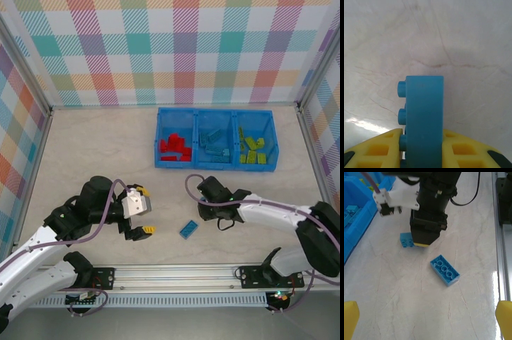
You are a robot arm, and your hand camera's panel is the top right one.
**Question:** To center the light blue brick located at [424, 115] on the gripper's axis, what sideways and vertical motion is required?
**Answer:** right: 2mm, up: 27mm

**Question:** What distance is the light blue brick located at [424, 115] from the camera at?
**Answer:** roughly 70mm

